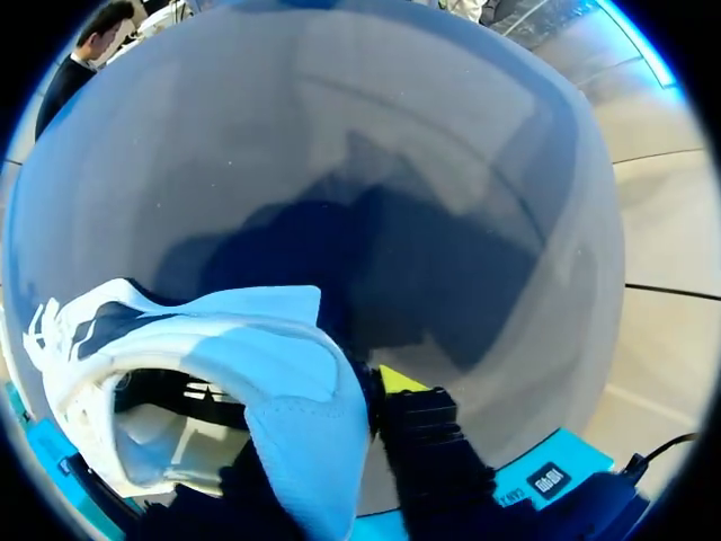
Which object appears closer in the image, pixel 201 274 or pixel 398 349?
pixel 201 274

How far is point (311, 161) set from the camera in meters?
0.142

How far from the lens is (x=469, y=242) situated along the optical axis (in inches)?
6.48

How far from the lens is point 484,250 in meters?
0.168

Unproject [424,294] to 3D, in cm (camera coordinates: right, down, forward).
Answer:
(4.5, 1.3, 16.0)

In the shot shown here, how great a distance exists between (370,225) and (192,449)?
245 mm

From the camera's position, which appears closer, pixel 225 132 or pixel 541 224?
pixel 225 132

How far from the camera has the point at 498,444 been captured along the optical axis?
19.1 cm

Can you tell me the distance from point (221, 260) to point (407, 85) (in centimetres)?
19.9

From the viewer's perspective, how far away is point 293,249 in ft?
0.472

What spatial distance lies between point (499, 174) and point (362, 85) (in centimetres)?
13.7

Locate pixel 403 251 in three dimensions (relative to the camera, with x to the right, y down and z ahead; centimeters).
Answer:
(3.0, -1.6, 15.6)

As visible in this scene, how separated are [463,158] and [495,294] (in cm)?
11.3

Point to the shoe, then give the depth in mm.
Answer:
(224, 360), 62 mm

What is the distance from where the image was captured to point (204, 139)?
12.7 cm

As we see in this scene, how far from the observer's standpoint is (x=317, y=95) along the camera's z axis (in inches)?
5.46

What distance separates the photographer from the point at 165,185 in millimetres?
123
